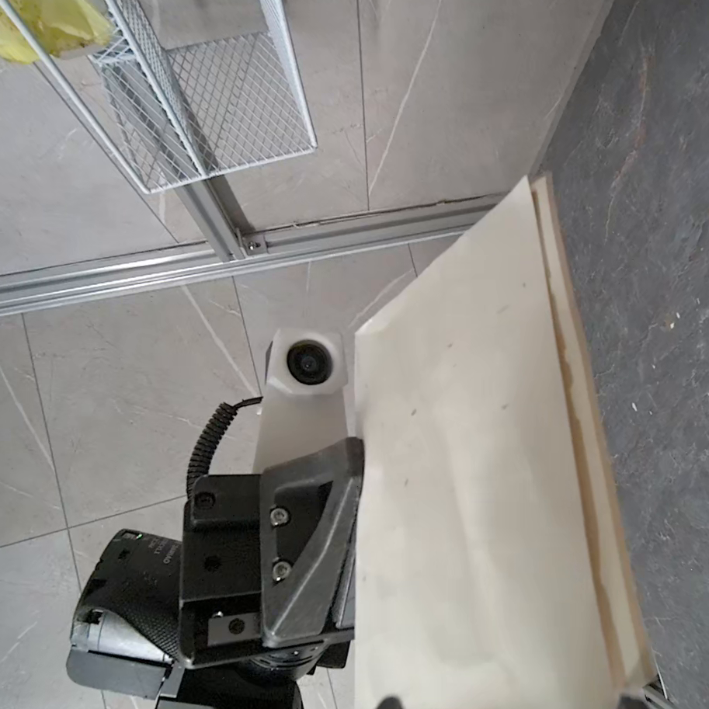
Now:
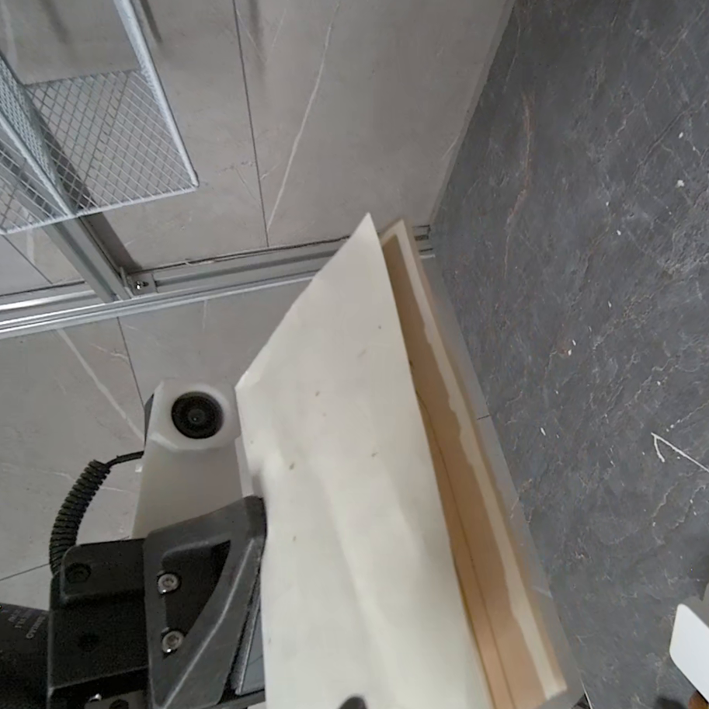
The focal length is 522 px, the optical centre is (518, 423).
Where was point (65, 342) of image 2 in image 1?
[188, 298]
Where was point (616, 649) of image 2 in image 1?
[697, 634]
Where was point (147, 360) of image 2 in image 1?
[257, 318]
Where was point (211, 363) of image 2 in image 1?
[312, 322]
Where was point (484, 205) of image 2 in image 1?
[587, 168]
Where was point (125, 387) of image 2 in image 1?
[237, 342]
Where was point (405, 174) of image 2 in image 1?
[505, 136]
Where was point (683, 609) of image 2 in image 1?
out of view
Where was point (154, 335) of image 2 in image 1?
[265, 293]
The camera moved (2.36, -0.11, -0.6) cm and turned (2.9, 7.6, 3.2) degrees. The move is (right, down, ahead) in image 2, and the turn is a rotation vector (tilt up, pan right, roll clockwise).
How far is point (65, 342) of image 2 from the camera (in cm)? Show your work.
Match in image 1: (188, 298)
Lens distortion: small, but non-square pixels can throw off triangulation
Depth ≈ 65.3 cm
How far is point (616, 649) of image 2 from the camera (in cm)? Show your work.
Match in image 1: (697, 634)
Lens distortion: small, but non-square pixels can throw off triangulation
Depth ≈ 61.4 cm
